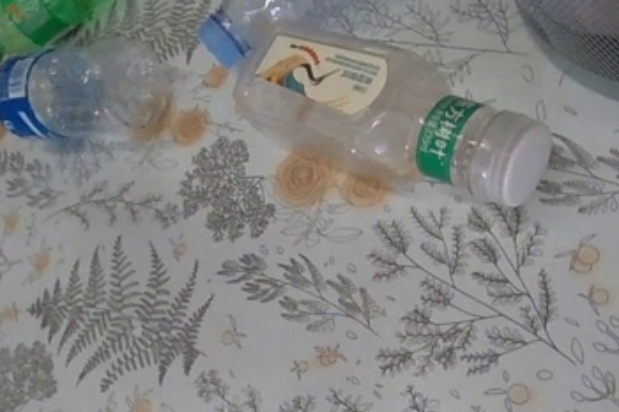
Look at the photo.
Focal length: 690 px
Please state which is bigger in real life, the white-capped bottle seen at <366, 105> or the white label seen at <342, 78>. the white-capped bottle
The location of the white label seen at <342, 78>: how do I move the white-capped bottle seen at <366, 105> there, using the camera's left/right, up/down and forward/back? left: 1.0cm, up: 1.6cm, forward: 1.2cm
